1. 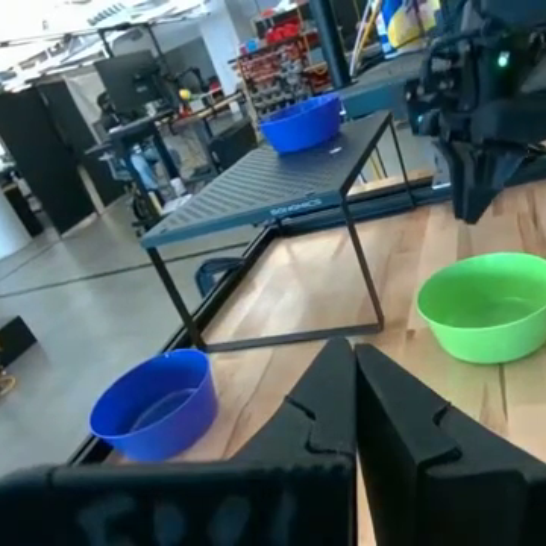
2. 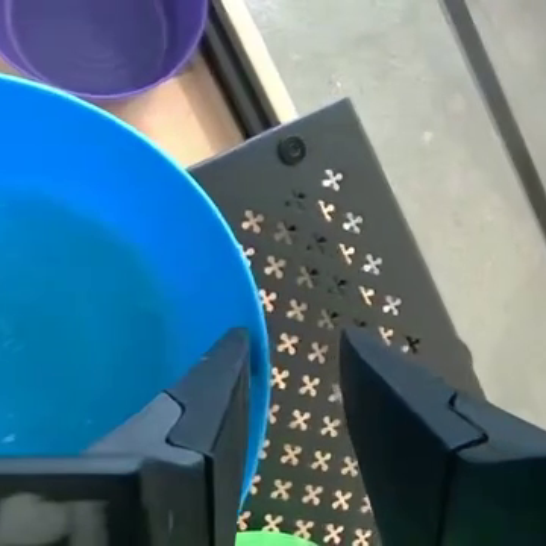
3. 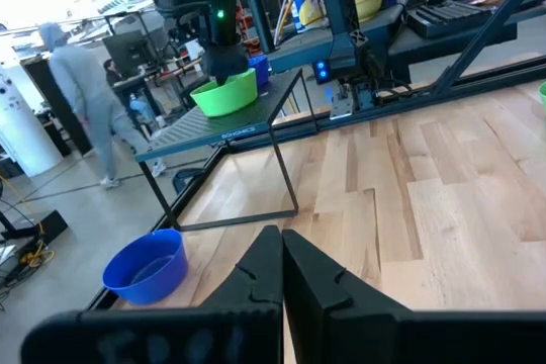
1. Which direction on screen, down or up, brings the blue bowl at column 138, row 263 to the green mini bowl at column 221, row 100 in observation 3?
up
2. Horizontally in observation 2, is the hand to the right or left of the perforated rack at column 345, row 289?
left
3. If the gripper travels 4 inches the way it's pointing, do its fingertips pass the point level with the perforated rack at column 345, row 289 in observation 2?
yes
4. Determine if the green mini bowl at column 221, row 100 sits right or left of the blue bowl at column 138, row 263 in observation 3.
right
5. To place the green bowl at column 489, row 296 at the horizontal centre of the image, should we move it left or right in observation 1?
left
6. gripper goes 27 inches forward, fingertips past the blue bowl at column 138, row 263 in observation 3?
yes
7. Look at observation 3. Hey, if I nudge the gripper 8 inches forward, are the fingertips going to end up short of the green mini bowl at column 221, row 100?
yes
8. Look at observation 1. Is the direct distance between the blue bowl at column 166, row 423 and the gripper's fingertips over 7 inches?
yes
